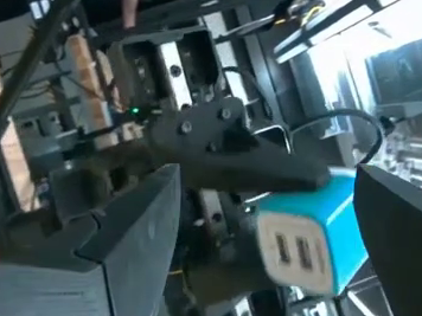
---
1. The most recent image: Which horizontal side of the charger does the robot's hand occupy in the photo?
left
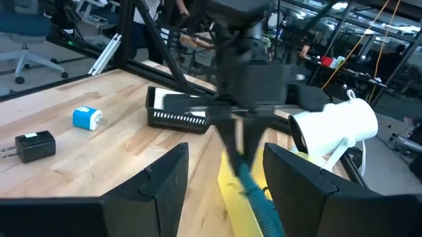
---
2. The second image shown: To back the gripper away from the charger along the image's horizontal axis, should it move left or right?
right
